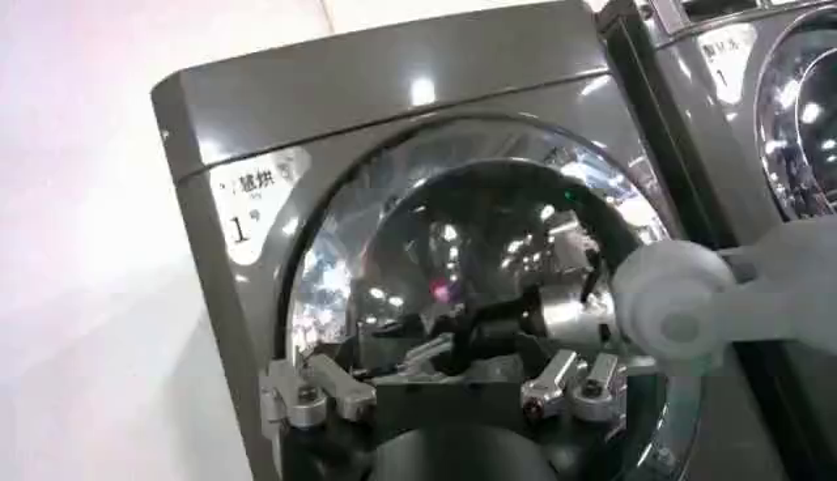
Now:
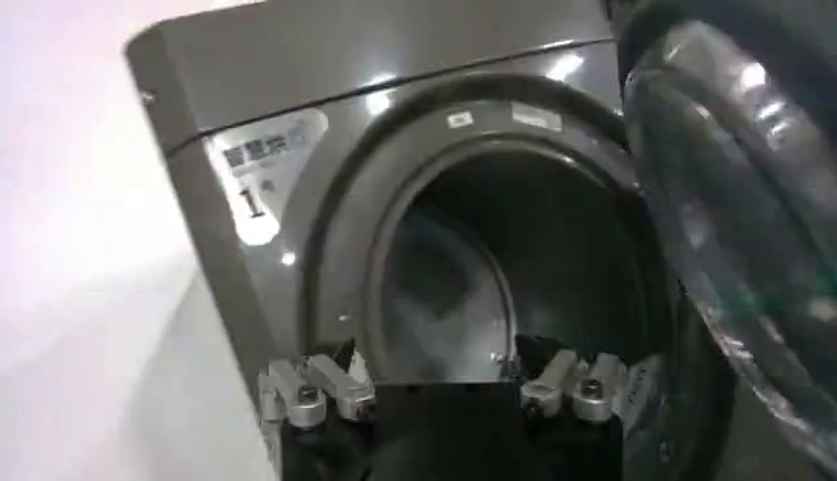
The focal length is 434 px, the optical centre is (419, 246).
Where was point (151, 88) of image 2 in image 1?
[167, 127]
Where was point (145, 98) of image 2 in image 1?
[163, 135]
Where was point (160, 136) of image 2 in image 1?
[172, 168]
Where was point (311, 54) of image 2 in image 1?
[303, 96]
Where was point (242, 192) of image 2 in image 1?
[233, 219]
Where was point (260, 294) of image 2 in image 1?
[242, 307]
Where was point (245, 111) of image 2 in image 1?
[241, 148]
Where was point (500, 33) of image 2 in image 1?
[486, 71]
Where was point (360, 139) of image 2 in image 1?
[339, 174]
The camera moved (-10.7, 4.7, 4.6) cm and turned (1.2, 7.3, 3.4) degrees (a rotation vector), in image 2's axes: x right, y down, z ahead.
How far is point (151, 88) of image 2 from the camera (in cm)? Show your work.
Same point in image 1: (167, 127)
Lens distortion: small
Corrected for the turn = (167, 127) rotated by (-1.2, -7.3, -3.4) degrees = (81, 145)
Parallax in x = 81 − 151 = -70 px
Pixels from centre = 81 − 419 = -338 px
Depth = (focal length × move right − pixels from centre × move ahead) ÷ parallax = (434 × (-10.7) − (-338) × 4.6) ÷ (-70) = (-4643.8 − (-1554.8)) ÷ (-70) = -3089 ÷ (-70) = 44.1 cm
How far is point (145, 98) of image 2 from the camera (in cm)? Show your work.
Same point in image 1: (163, 135)
Lens distortion: small
Corrected for the turn = (163, 135) rotated by (-1.2, -7.3, -3.4) degrees = (77, 153)
Parallax in x = 77 − 145 = -68 px
Pixels from centre = 77 − 419 = -342 px
Depth = (focal length × move right − pixels from centre × move ahead) ÷ parallax = (434 × (-10.7) − (-342) × 4.6) ÷ (-68) = (-4643.8 − (-1573.2)) ÷ (-68) = -3070.6 ÷ (-68) = 45.2 cm
